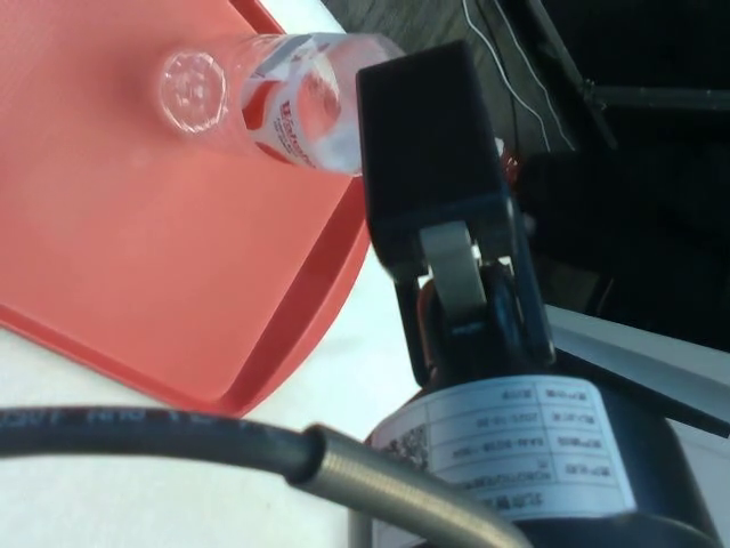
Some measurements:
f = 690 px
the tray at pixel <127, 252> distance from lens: 45.4 centimetres
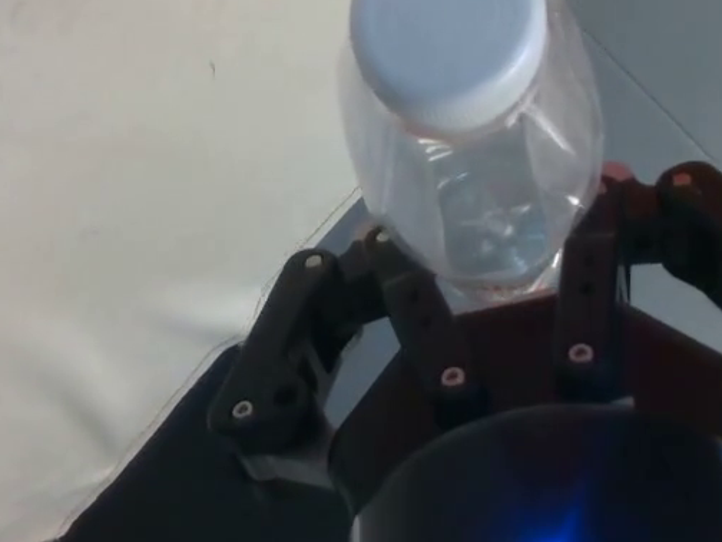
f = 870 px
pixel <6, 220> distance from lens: 47.7 centimetres
